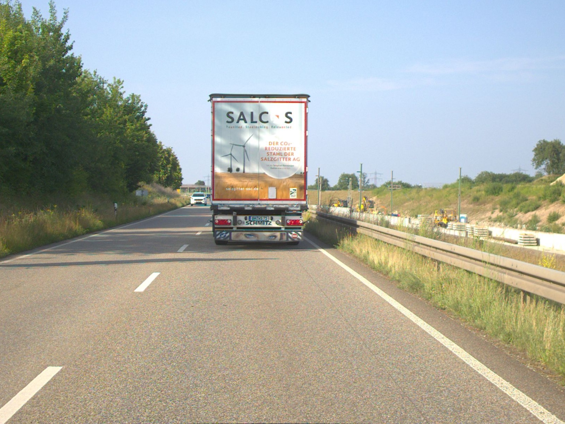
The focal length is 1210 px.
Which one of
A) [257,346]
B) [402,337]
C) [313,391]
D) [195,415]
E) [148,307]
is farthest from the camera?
[148,307]

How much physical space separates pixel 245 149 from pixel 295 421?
75.2 ft

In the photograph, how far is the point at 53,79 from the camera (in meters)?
54.3

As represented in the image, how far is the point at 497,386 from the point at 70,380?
11.2 feet

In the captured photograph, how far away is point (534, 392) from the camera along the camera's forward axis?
950 centimetres

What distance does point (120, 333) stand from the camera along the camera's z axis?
1291 cm

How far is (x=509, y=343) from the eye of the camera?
12.2 metres

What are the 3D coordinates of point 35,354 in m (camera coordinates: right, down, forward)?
(-2.32, 1.33, 11.32)

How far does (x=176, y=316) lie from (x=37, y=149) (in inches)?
1462

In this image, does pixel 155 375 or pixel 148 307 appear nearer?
pixel 155 375

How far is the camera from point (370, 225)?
3133cm

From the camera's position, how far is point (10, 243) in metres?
29.0

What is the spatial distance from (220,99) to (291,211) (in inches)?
178

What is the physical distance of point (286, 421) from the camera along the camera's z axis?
812 centimetres

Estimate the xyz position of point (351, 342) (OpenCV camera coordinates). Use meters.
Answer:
(0.72, 1.33, 12.48)

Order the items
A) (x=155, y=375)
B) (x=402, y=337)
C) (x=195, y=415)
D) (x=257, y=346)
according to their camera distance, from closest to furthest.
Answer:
(x=195, y=415) → (x=155, y=375) → (x=257, y=346) → (x=402, y=337)

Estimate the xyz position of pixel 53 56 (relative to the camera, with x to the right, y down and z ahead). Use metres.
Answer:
(-10.92, -7.35, 57.50)

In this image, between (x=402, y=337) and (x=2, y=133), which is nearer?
(x=402, y=337)

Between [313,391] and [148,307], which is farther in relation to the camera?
[148,307]

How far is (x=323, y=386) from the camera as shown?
963 cm

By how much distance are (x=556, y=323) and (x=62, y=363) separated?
15.3ft

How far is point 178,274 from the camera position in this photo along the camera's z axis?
22.0 metres

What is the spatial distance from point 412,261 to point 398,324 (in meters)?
6.80
